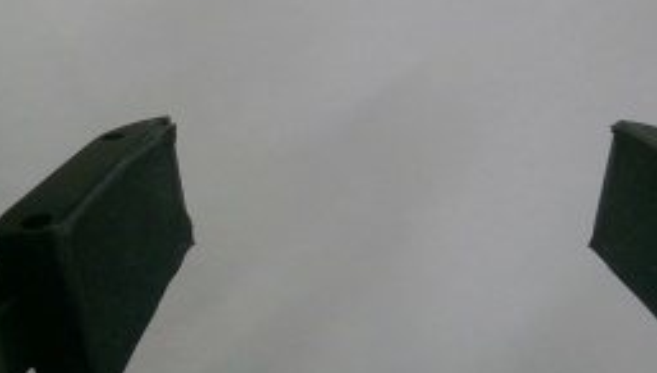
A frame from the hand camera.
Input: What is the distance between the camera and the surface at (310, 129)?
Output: 19.8 cm
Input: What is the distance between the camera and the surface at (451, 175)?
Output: 19.7 cm
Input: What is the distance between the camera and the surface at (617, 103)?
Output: 21.3 cm
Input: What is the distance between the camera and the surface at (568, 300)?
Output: 18.5 cm
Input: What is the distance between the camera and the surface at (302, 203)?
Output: 18.8 cm
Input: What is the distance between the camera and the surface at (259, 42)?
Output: 20.8 cm
